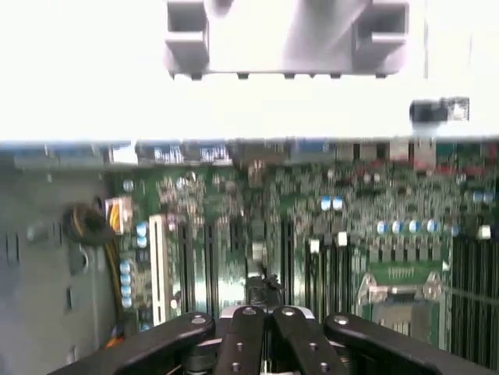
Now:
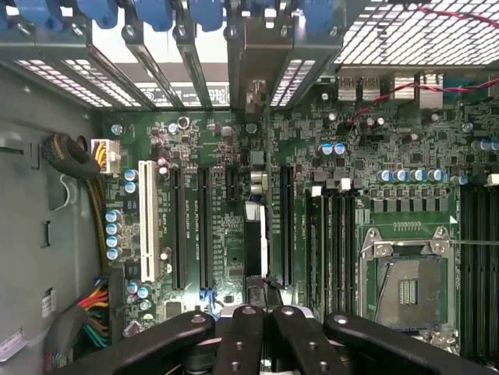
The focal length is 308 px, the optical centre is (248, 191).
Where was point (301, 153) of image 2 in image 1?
[301, 205]
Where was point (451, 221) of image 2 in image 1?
[444, 267]
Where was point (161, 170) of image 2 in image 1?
[170, 226]
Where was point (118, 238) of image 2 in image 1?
[131, 287]
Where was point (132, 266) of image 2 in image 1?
[145, 311]
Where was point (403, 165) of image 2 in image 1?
[398, 215]
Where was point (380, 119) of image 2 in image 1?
[376, 174]
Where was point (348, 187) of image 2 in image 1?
[345, 241]
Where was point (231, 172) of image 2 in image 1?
[235, 225]
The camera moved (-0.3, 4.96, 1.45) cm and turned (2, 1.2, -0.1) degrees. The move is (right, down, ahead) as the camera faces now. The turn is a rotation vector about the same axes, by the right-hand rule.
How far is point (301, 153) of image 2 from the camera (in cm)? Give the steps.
In image 1: (301, 205)
Lens distortion: small
Corrected for the turn = (301, 205) rotated by (-2, -1.2, 0.1) degrees = (294, 216)
Parallax in y = 216 - 153 = 63 px
Pixels from centre = 216 - 191 = 25 px
Depth = (focal length · move down - pixels from centre · move ahead) / parallax = (308 · 4.96 - 25 · 1.45) / 63 = (1527.68 - 36.25) / 63 = 1491.43 / 63 = 23.7 cm
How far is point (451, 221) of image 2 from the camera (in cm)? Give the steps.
In image 1: (444, 267)
Lens distortion: small
Corrected for the turn = (444, 267) rotated by (-2, -1.2, 0.1) degrees = (437, 278)
Parallax in y = 278 - 221 = 57 px
Pixels from centre = 278 - 191 = 87 px
Depth = (focal length · move down - pixels from centre · move ahead) / parallax = (308 · 4.96 - 87 · 1.45) / 57 = (1527.68 - 126.15) / 57 = 1401.53 / 57 = 24.6 cm
